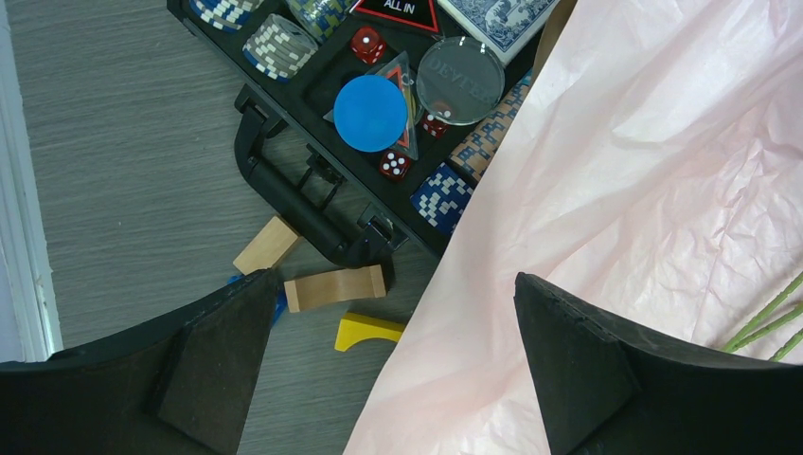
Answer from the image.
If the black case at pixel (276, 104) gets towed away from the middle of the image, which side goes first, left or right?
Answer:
left
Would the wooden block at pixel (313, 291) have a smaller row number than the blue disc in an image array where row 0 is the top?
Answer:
no
